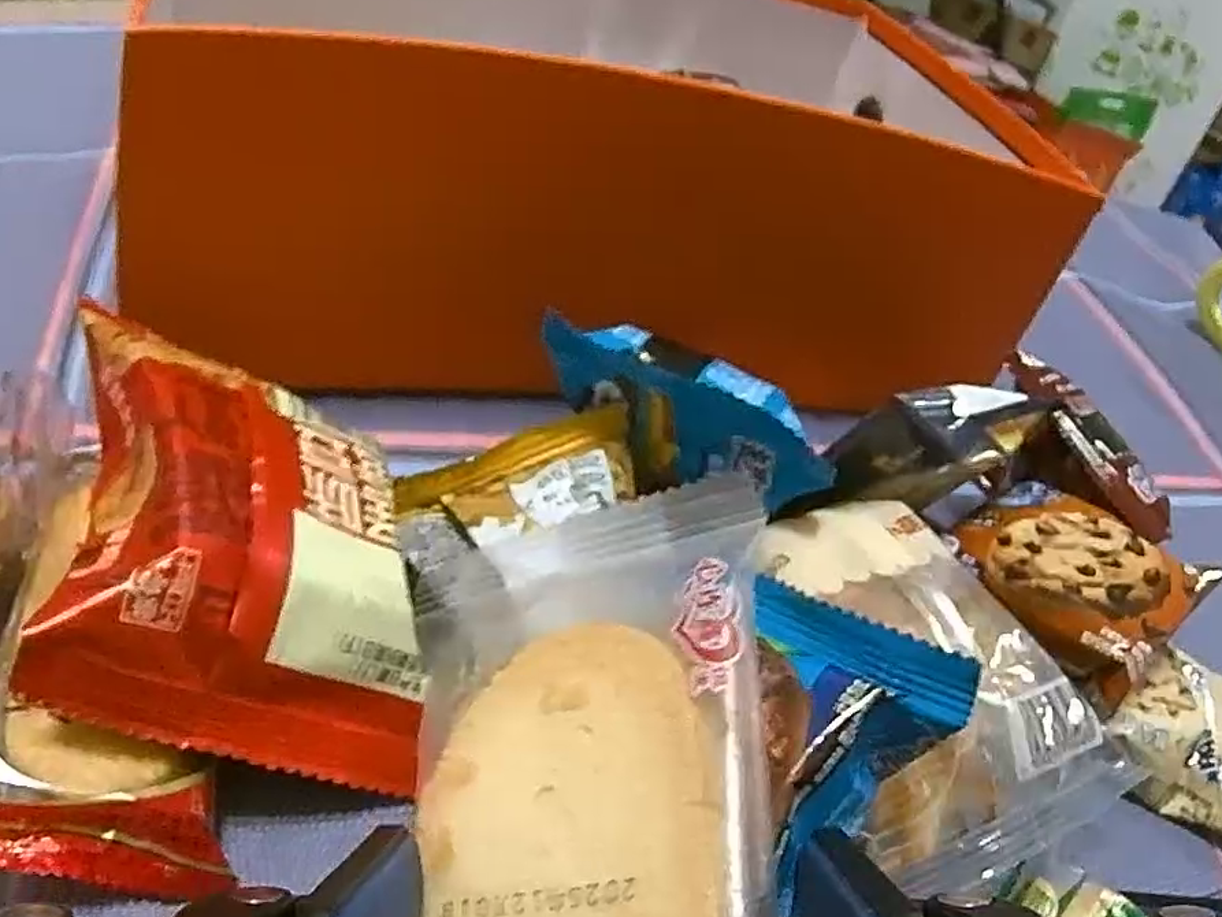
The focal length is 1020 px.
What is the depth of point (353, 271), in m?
0.236
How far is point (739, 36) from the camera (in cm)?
37.3
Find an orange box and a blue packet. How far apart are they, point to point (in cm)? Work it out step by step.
Orange box: pixel (403, 134), depth: about 21.0 cm
Blue packet: pixel (699, 412), depth: about 22.4 cm
Offset in the image plane: about 9.3 cm
Depth offset = 22.4 - 21.0 = 1.4 cm
Distance = sqrt(offset in the image plane^2 + depth offset^2) = sqrt(9.3^2 + 1.4^2) = 9.4 cm
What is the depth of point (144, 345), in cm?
18.8
